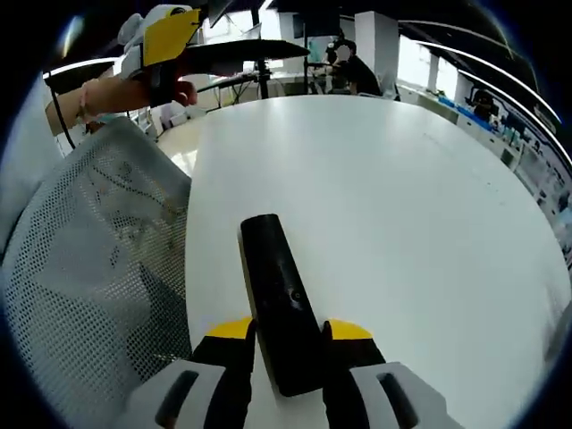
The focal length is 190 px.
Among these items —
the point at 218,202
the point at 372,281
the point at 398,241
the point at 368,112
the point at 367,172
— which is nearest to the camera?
the point at 372,281

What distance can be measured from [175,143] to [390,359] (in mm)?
3054

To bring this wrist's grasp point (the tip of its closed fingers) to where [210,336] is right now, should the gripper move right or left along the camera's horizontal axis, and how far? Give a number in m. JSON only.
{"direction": "left", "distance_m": 0.049}

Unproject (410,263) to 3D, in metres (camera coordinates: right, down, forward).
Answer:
(0.118, 0.033, 0.150)

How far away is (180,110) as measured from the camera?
2706 millimetres

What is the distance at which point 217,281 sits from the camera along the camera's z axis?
0.499 feet

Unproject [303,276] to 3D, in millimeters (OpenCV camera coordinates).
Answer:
(13, 40, 153)

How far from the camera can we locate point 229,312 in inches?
5.29

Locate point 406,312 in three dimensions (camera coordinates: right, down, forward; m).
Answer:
(0.098, 0.069, 0.122)

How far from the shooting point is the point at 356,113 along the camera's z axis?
44.6 cm

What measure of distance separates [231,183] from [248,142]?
0.131 meters

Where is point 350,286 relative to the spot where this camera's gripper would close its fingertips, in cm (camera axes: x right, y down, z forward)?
(4.1, -0.8, 1.6)

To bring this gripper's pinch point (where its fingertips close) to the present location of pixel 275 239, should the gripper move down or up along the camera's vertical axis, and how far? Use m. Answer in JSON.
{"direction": "up", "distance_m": 0.047}

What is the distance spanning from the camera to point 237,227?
0.624 ft

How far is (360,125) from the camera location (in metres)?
0.374

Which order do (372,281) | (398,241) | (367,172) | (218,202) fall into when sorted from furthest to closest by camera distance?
(367,172), (218,202), (398,241), (372,281)

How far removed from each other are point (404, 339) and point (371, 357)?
7.9 centimetres

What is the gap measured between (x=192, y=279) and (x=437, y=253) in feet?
0.810

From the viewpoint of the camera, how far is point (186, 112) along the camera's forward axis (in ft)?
9.151

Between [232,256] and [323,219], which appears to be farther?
[323,219]

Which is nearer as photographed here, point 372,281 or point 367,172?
point 372,281

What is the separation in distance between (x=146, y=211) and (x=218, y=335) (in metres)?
0.183

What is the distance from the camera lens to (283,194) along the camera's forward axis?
0.219 m

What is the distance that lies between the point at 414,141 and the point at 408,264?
1.135 feet

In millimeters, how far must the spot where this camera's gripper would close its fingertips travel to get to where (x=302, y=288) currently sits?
14

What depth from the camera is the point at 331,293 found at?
0.141 metres
